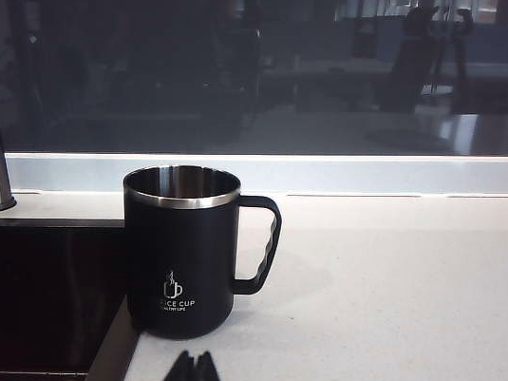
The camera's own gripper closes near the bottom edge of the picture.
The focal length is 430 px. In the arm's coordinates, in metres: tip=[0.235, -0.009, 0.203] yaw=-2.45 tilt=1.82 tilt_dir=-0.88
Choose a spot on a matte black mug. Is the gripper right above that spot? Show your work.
Matte black mug: at (182, 251)
Going straight down, the gripper lands: below the image
Gap right in the image ≈ -0.029 m
Gap up in the image ≈ 0.178 m
Image right, in the arm's axes = (cos(yaw), sin(yaw)) = (cos(-2.45), sin(-2.45)) = (-0.770, -0.638)
Image up, in the arm's axes = (-sin(yaw), cos(yaw)) = (0.638, -0.770)
Move = gap right × image right + gap up × image up = -0.029 × (-0.770, -0.638) + 0.178 × (0.638, -0.770) = (0.136, -0.119) m
New position = tip + move = (0.235, -0.009) + (0.136, -0.119) = (0.371, -0.128) m
Distance to move = √(0.136² + (-0.119)²) = 0.181 m
Lined up (within 0.02 m)? 0.181 ≥ 0.02, so no
